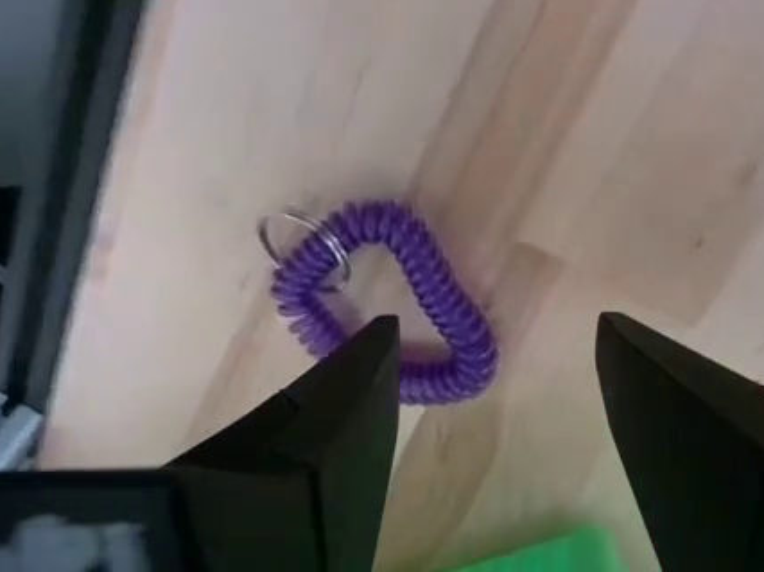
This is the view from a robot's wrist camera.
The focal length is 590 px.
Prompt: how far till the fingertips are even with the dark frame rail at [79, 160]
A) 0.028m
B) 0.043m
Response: B

